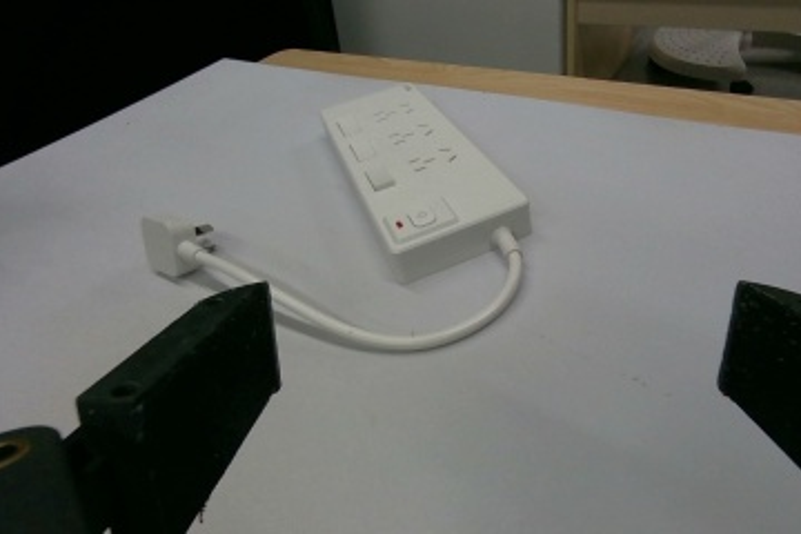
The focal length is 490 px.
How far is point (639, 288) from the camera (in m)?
0.25
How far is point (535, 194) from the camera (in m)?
0.32
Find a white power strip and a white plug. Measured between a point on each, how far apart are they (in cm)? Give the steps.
White power strip: pixel (439, 196), depth ≈ 29.3 cm
White plug: pixel (167, 230), depth ≈ 29.3 cm
Offset across the image ≈ 16.6 cm
Depth offset = 29.3 − 29.3 = 0.0 cm
Total distance = √(offset across the image² + depth offset²) = √(16.6² + 0.0²) = 16.6 cm
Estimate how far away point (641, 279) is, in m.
0.25
